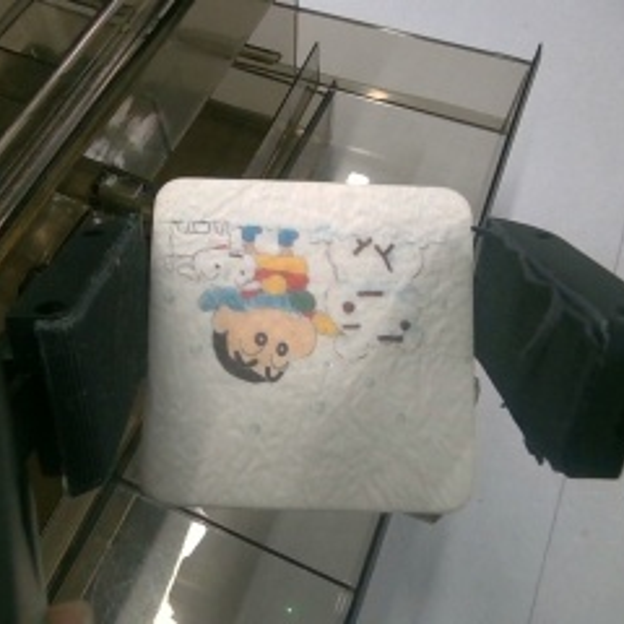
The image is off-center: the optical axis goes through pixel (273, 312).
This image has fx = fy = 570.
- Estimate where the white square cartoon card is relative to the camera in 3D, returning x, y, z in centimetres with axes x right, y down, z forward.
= 0.6, 1.3, 8.7
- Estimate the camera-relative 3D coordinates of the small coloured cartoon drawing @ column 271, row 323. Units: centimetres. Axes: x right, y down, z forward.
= 0.0, 0.2, 8.9
